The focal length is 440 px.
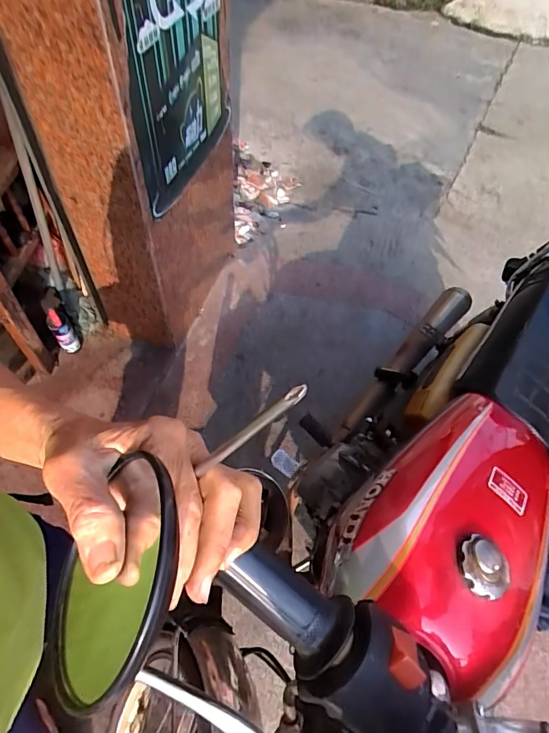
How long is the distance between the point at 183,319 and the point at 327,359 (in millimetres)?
569

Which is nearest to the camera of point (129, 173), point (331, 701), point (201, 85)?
point (331, 701)

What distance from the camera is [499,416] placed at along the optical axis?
2.512 ft

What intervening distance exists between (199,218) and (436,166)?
147.6 cm

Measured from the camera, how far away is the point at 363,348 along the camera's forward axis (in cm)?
170.0

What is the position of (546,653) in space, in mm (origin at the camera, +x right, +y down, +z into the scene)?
(712, 749, 1142)

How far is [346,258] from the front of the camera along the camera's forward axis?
2007 mm

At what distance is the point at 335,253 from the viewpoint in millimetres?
2024

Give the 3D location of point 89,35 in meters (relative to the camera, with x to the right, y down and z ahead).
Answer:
(-0.324, -0.577, 0.763)

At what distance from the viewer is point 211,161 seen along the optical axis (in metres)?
1.37

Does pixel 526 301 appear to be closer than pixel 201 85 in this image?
Yes

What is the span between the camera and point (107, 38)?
0.79m

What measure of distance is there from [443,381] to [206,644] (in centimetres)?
66.4

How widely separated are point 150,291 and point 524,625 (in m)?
1.16

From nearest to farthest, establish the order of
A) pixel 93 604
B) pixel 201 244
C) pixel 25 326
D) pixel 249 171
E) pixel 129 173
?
pixel 93 604 → pixel 129 173 → pixel 25 326 → pixel 201 244 → pixel 249 171

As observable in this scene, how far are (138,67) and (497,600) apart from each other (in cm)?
111.8

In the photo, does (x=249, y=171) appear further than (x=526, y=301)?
Yes

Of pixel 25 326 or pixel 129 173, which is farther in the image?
pixel 25 326

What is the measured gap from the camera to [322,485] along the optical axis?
3.246 feet

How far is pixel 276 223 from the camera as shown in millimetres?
2126

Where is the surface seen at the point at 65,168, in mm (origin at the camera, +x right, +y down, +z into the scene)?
(-490, -464, 1023)

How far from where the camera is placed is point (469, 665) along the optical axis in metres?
0.49

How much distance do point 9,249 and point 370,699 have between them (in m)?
1.37
